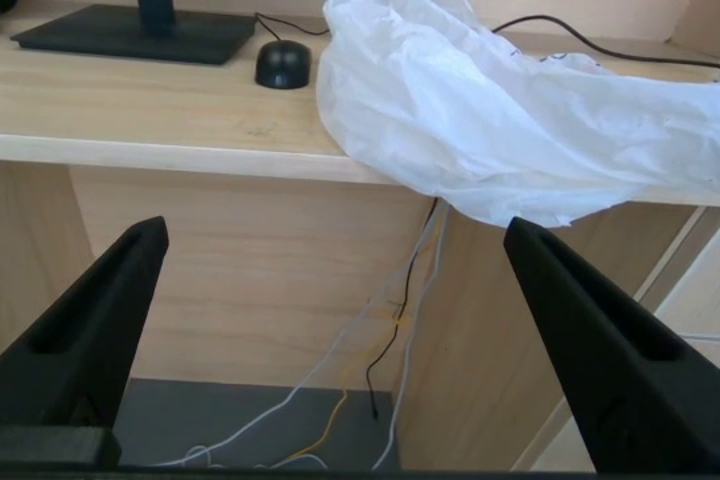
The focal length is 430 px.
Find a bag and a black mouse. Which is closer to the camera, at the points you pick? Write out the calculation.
Bag: at (531, 139), depth ≈ 22.2 cm
Black mouse: at (283, 72), depth ≈ 39.3 cm
Depths: 22.2 < 39.3
Closer: bag
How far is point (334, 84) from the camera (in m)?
0.287
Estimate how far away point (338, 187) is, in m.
0.802
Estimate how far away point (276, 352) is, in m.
1.085
